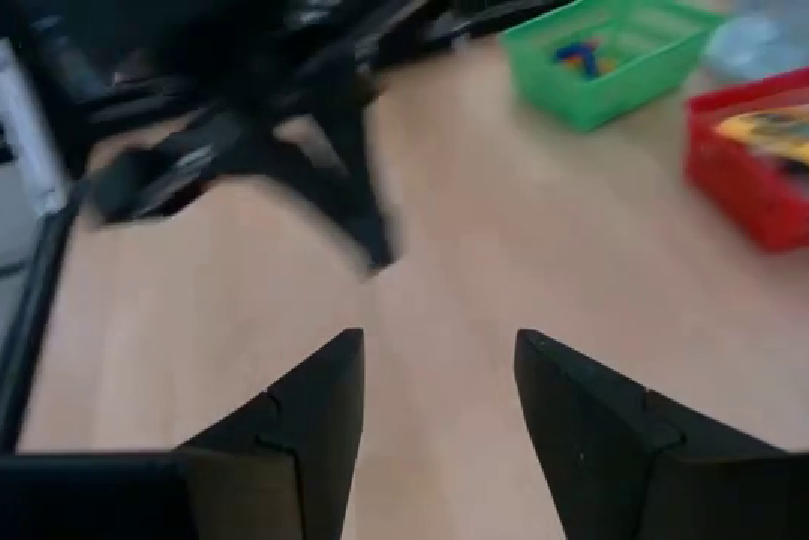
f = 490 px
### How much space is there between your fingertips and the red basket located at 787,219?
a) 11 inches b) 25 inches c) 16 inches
a

